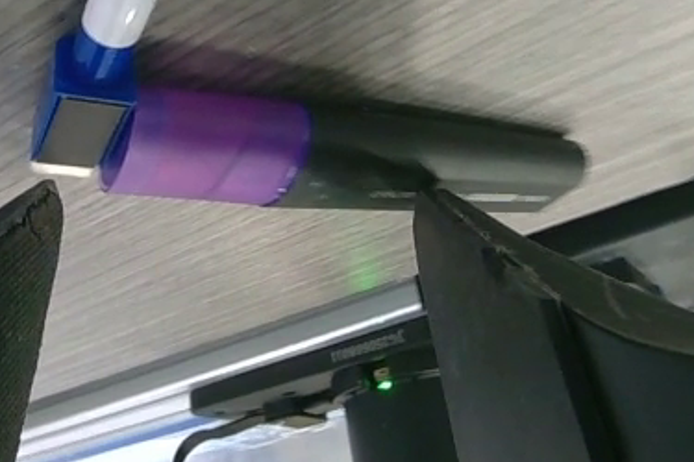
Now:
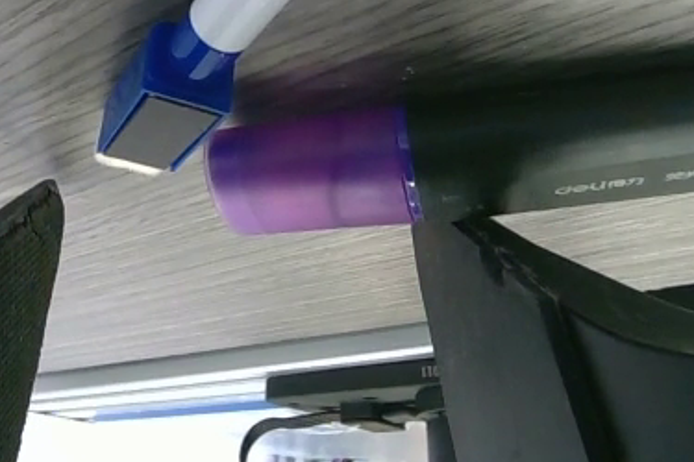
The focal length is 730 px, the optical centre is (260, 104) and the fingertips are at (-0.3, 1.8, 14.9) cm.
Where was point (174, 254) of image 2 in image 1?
[71, 266]
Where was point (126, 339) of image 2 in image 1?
[45, 368]
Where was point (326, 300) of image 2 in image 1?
[229, 293]
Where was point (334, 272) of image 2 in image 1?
[229, 262]
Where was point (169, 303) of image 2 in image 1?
[79, 321]
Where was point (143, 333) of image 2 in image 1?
[60, 359]
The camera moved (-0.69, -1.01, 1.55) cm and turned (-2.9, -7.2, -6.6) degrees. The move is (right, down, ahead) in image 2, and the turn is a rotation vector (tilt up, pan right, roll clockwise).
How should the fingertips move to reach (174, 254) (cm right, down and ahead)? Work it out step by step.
Match in image 1: (71, 266)
Lens distortion: small
Without the rotation = (71, 266) rotated by (2.9, 7.2, 6.6) degrees = (153, 207)
Disparity in y = 207 - 254 = -47 px
Pixels from centre = 207 - 104 = 103 px
Depth = (focal length * move down - pixels from centre * move ahead) / disparity = (730 * (-1.01) - 103 * 1.55) / (-47) = (-737.3 - 159.65) / (-47) = -896.95 / (-47) = 19.1 cm
Right of the camera = (x - centre x) * depth / focal length = (174 - 260) * 19.1 / 730 = -2.3 cm
Down from the camera = (y - centre y) * depth / focal length = (254 - 104) * 19.1 / 730 = 3.9 cm
From the fingertips = (right, down, depth) - fingertips = (-2.3, 3.9, 19.1) - (-0.3, 1.8, 14.9) = (-2.0, 2.1, 4.2) cm
If I closed now, would that point be between the fingertips? no
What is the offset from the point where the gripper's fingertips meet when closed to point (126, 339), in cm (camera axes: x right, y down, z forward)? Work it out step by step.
Match in image 1: (45, 368)
Lens distortion: small
Without the rotation = (45, 368) rotated by (2.9, 7.2, 6.6) degrees = (119, 300)
Disparity in y = 300 - 339 = -39 px
Pixels from centre = 300 - 104 = 196 px
Depth = (focal length * move down - pixels from centre * move ahead) / disparity = (730 * (-1.01) - 196 * 1.55) / (-39) = (-737.3 - 303.8) / (-39) = -1041.1 / (-39) = 26.7 cm
Right of the camera = (x - centre x) * depth / focal length = (126 - 260) * 26.7 / 730 = -4.9 cm
Down from the camera = (y - centre y) * depth / focal length = (339 - 104) * 26.7 / 730 = 8.6 cm
From the fingertips = (right, down, depth) - fingertips = (-4.9, 8.6, 26.7) - (-0.3, 1.8, 14.9) = (-4.6, 6.8, 11.8) cm
If I closed now, would that point be between the fingertips? no
